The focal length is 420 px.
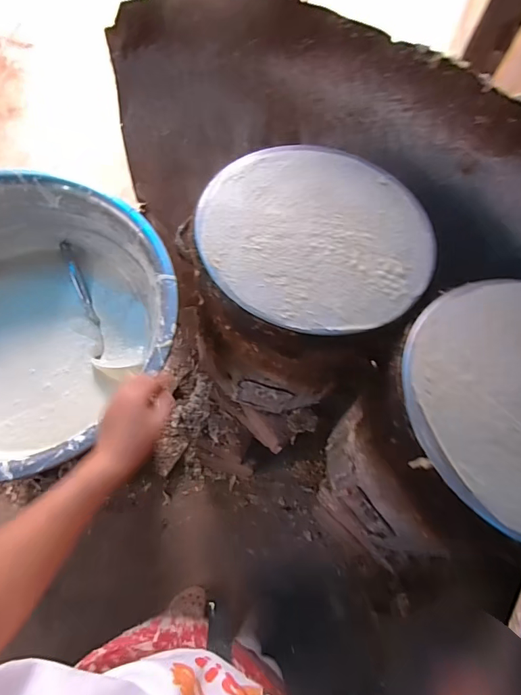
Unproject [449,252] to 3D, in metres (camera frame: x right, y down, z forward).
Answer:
(0.400, -0.202, 0.918)

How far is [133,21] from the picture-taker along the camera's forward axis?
74.9 centimetres

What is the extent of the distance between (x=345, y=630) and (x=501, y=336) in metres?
1.012

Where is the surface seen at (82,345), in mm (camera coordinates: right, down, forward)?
(-352, -3, 823)

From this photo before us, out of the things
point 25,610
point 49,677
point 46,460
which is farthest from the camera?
point 46,460

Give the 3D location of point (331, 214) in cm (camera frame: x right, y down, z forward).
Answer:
(11.4, -21.6, 69.3)

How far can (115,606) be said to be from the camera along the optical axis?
1.233 m

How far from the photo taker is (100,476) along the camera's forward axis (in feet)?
1.407

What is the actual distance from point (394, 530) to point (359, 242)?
20.27 inches

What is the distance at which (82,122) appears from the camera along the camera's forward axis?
1962mm

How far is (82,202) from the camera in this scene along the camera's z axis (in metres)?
0.809

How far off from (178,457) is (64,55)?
2184mm

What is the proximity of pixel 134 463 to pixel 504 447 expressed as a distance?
44.9 cm

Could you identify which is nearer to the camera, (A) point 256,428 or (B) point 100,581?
(A) point 256,428

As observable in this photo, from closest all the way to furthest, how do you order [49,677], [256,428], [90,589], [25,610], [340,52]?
1. [49,677]
2. [25,610]
3. [340,52]
4. [256,428]
5. [90,589]

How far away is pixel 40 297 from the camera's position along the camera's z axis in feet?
2.817

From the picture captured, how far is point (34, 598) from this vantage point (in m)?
0.371

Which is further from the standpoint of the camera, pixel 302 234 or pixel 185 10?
pixel 185 10

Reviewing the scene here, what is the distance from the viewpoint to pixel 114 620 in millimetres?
1224

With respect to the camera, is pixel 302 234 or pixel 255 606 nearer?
pixel 302 234

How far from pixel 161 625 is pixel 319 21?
1.055m

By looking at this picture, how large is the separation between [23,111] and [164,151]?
145.3cm

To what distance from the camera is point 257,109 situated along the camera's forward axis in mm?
962
